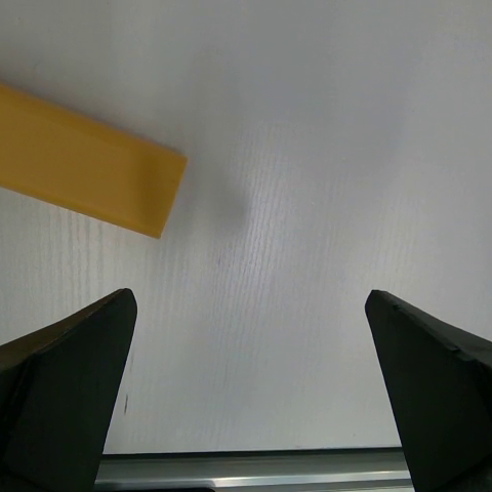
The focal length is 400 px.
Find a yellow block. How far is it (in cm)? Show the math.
Location: (52, 159)
Edge pixels: (26, 194), (61, 106)
Size in the image = √((61 − 26)² + (194 − 106)²) = 95 px
Real size ≈ 5.2 cm
Distance from the camera = focal length × real size ÷ size in the image = 400 × 5.2 ÷ 95 = 21.9 cm
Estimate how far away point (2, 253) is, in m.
0.243
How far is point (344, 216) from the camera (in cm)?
28.2
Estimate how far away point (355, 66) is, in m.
0.257
